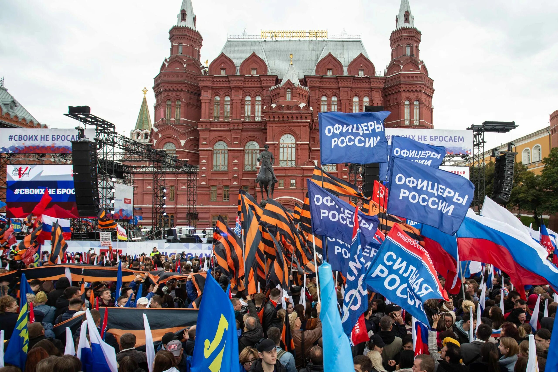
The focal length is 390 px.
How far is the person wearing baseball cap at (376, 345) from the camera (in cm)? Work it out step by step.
Edge pixels: (378, 334), (364, 354)
True size ≈ 30.5 cm
Size in pixels = √((378 − 364)² + (354 − 334)²) = 24 px
Distance = focal length × true size ÷ size in pixels = 390 × 30.5 ÷ 24 = 495.6 cm
